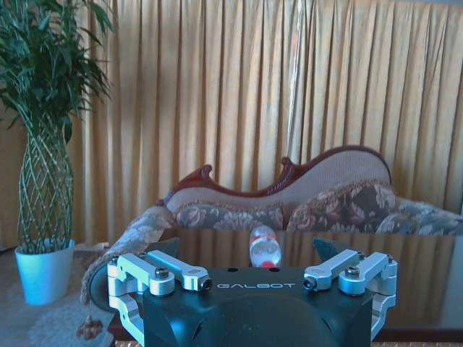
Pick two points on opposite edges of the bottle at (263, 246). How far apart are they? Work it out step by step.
Real span ≈ 6.2 cm
Edge pixels: (249, 246), (279, 246)
Span in the image = 279 − 249 = 30 px
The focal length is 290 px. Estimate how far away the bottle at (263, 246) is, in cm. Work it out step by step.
Depth = focal length × real span ÷ span in the image = 290 × 6.2 ÷ 30 = 59.9 cm
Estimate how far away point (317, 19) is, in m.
2.48
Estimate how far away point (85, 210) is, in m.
2.52
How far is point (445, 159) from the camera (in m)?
2.69
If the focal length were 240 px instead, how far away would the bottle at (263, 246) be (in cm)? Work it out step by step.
Depth = focal length × real span ÷ span in the image = 240 × 6.2 ÷ 30 = 49.6 cm
